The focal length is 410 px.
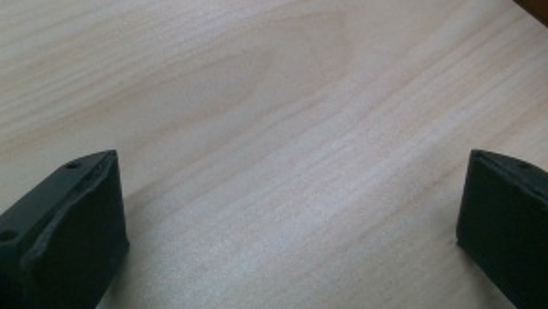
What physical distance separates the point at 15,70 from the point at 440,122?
0.431 ft

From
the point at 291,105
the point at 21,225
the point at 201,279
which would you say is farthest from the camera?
the point at 291,105

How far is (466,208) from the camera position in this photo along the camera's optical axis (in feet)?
0.298

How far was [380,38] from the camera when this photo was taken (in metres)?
0.136

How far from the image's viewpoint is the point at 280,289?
0.098 metres

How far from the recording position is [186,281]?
97 millimetres

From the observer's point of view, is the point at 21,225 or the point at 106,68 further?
the point at 106,68

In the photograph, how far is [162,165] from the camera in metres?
0.111

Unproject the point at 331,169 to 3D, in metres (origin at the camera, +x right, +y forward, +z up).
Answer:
(0.015, 0.113, -0.004)

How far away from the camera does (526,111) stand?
0.409ft

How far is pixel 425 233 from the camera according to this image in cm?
10.6

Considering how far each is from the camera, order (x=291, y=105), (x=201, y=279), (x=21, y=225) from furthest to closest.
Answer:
1. (x=291, y=105)
2. (x=201, y=279)
3. (x=21, y=225)

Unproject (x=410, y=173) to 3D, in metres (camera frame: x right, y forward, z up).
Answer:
(0.037, 0.114, -0.005)

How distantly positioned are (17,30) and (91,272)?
10.1 centimetres

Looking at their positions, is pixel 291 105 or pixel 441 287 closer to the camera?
pixel 441 287

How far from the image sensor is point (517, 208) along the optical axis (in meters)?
0.076

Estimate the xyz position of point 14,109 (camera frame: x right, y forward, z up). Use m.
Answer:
(-0.078, 0.117, 0.014)

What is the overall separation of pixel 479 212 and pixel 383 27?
75 millimetres

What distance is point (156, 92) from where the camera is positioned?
4.80 inches

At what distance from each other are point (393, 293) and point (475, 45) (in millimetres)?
87

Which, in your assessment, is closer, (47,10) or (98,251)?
(98,251)

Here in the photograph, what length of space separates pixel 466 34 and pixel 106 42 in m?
0.119

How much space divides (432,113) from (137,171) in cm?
8.7
